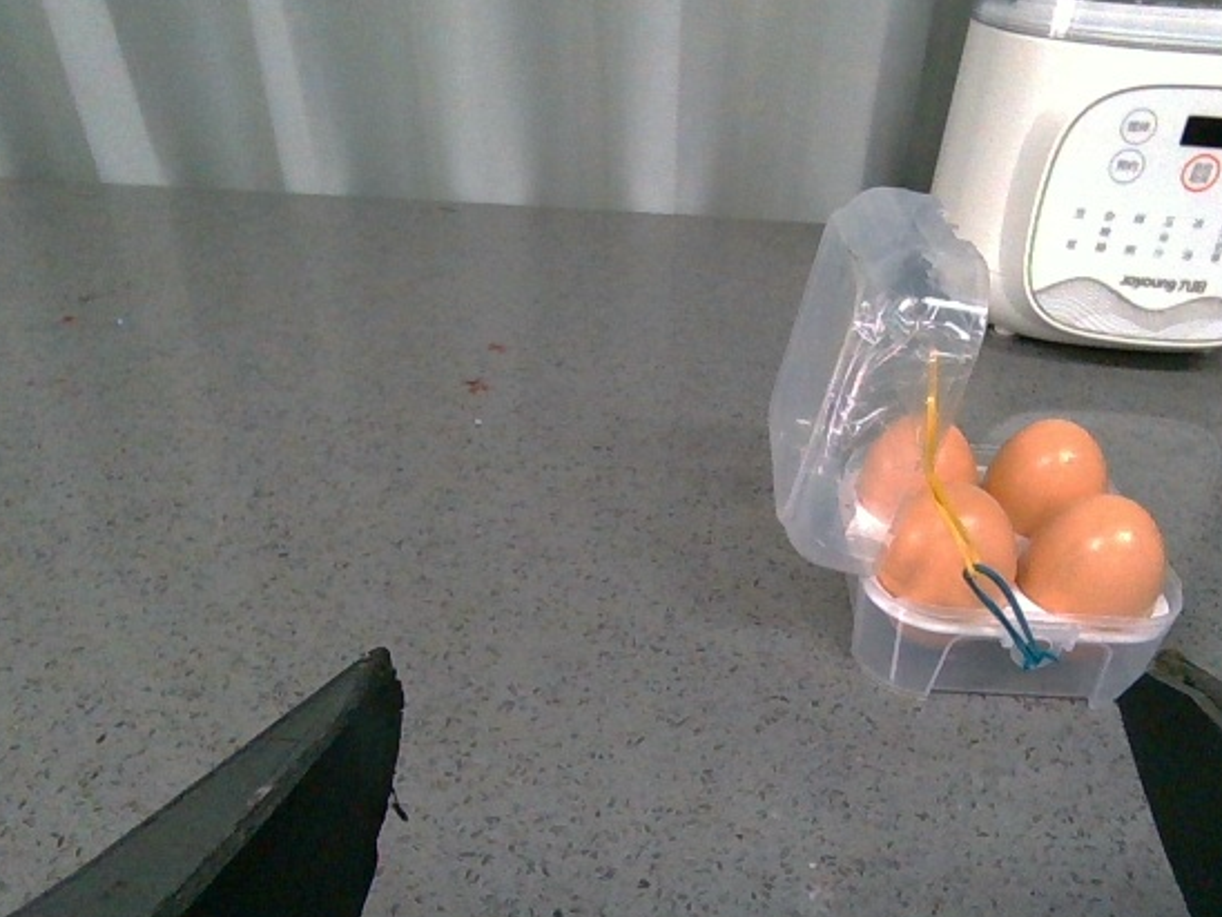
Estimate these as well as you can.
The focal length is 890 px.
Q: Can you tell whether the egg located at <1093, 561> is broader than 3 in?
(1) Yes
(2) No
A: (2) No
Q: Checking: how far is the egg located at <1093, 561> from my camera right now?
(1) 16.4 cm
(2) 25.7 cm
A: (2) 25.7 cm
